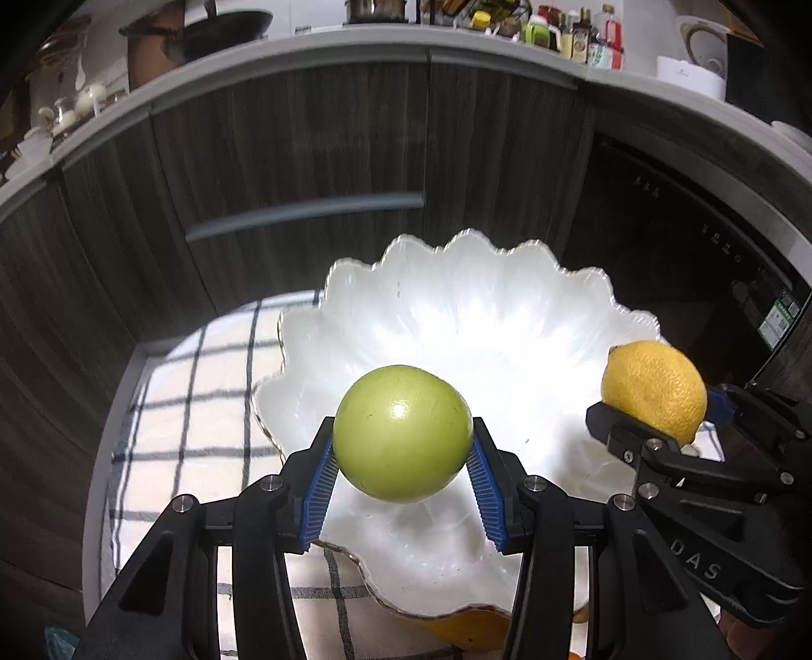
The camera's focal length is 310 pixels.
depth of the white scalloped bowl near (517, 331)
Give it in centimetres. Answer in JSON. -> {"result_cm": 27}
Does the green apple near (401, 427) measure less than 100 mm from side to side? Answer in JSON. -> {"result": true}
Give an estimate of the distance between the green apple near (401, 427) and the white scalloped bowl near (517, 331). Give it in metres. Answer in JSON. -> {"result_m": 0.21}
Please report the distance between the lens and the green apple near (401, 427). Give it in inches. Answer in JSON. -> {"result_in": 3}
